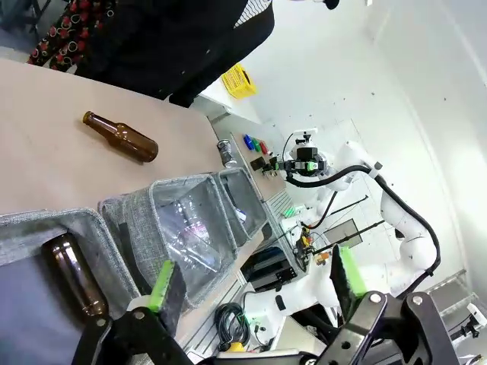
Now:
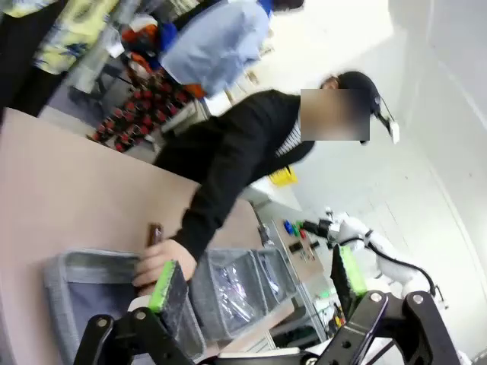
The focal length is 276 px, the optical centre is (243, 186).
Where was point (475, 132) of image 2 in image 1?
[455, 57]
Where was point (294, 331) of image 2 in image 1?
[260, 253]
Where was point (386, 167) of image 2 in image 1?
[351, 82]
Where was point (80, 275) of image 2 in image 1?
out of view
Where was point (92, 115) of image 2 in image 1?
[27, 42]
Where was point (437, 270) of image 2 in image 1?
[407, 191]
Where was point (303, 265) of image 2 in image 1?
[266, 181]
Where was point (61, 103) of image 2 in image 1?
out of view
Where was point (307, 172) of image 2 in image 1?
[266, 84]
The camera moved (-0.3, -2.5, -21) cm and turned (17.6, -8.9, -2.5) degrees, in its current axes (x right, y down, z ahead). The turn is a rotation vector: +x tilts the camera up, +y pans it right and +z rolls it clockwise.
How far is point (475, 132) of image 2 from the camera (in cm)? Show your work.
In image 1: (455, 57)
Lens distortion: too large to triangulate
Depth ≈ 172.5 cm
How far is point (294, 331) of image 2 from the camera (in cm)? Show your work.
In image 1: (260, 253)
Lens distortion: too large to triangulate
Depth ≈ 214.7 cm
